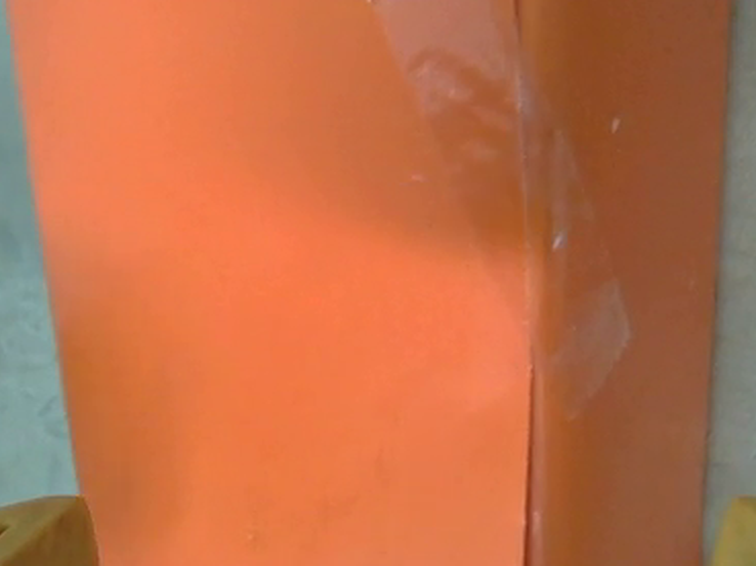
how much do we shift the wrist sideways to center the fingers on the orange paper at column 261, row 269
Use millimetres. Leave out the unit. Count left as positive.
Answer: +27
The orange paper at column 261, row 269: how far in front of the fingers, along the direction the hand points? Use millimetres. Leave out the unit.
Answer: 62
